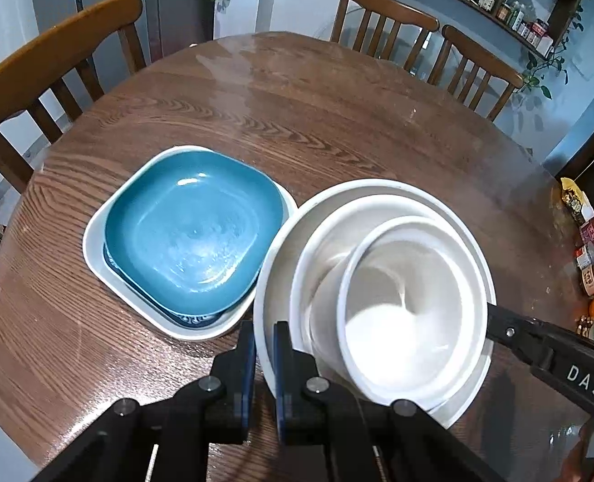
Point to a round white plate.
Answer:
[283, 235]

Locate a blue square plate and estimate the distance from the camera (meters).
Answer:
[193,226], 0.202 meters

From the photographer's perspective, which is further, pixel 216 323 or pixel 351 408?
pixel 216 323

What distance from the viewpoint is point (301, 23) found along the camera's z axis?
1.072 m

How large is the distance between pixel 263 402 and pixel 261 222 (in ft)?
0.424

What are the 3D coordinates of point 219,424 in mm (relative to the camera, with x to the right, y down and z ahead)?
(-20, 49, 61)

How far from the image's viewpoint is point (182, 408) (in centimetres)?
6.0

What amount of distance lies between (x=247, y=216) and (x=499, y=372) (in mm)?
300

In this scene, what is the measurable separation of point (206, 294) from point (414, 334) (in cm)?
13.2

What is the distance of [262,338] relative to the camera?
0.102 meters

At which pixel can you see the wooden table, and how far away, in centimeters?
(316, 113), 33.3 centimeters

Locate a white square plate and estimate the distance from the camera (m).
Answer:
[93, 245], 0.165 m

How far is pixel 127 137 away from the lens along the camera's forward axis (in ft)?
0.840

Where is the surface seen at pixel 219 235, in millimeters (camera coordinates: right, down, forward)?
(-58, -5, 203)

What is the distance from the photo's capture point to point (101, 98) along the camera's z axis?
0.289m

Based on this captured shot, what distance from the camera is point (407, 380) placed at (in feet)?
0.371

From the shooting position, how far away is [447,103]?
1.573ft

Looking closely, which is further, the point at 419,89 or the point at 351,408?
the point at 419,89

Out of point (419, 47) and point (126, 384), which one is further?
point (419, 47)

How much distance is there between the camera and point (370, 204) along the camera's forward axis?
129 millimetres

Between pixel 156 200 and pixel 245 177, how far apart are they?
7.5cm
